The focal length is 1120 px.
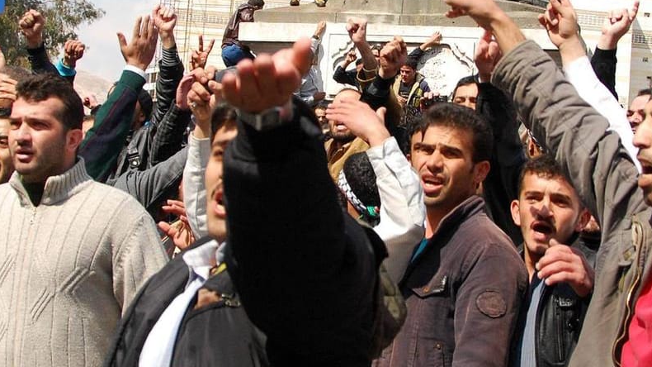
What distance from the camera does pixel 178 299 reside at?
2.51 meters

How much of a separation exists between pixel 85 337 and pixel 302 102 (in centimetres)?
177

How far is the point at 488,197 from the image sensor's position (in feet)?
14.6

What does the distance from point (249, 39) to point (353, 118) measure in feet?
24.6

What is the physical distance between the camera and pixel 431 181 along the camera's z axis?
382cm

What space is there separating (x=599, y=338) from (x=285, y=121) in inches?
53.3

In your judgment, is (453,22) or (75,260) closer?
(75,260)

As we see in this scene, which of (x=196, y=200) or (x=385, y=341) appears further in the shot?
(x=196, y=200)

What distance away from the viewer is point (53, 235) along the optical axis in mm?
3621

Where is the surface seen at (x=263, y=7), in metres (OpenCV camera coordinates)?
(-0.58, -1.65, 10.55)

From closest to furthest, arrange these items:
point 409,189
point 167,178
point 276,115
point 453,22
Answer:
point 276,115
point 409,189
point 167,178
point 453,22

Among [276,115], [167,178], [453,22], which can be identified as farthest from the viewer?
[453,22]

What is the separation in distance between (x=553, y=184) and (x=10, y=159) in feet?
7.25

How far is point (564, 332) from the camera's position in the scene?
11.6ft

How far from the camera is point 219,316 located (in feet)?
7.66

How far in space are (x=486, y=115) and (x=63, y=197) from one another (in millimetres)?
1627

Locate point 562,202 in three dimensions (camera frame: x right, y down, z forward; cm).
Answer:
(82, 6, 384)

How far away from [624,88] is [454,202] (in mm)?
17726

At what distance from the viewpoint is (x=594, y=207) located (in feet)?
10.5

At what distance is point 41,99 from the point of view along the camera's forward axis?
3.84m

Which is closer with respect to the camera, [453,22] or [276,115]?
[276,115]

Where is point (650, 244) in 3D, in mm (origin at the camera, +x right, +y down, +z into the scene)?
(840, 157, 2869)

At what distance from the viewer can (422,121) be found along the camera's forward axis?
3897mm
